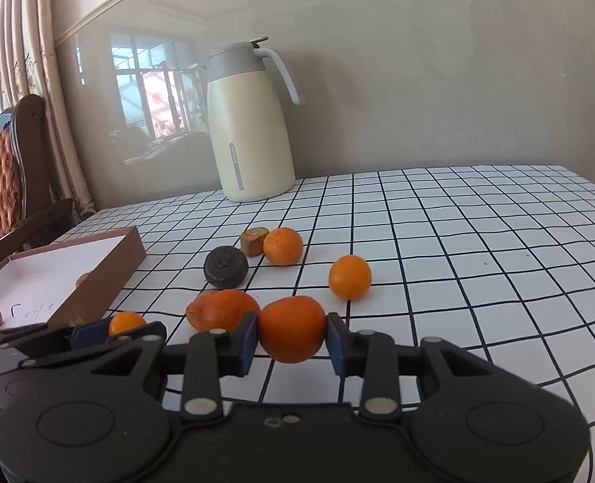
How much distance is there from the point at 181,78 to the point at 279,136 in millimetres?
296

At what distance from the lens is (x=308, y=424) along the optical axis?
52mm

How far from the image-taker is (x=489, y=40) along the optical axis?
1.357 ft

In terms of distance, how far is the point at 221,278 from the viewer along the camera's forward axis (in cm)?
27.2

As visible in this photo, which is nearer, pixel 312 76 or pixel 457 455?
pixel 457 455

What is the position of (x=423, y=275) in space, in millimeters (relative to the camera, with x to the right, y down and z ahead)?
(109, 29, 249)

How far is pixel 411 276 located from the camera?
0.25 metres

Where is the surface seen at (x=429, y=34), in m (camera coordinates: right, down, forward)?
(0.252, -0.393, 0.442)

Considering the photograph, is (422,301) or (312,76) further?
(312,76)

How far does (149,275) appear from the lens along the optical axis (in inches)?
13.22

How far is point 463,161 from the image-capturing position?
538 mm

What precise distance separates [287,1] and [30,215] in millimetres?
786

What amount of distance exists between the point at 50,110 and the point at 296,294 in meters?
0.88

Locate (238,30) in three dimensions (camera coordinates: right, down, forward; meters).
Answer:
(-0.117, -0.428, 0.503)

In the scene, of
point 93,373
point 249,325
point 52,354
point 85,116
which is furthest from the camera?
point 85,116

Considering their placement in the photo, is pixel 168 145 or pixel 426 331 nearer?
pixel 426 331

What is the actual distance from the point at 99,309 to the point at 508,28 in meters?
0.81

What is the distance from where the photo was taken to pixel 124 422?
4.5 centimetres

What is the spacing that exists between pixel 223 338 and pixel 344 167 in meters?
0.54

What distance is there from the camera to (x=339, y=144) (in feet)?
1.89

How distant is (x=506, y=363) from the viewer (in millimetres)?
146

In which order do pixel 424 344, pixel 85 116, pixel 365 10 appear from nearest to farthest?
pixel 424 344, pixel 365 10, pixel 85 116

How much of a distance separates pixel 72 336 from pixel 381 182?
0.47 m
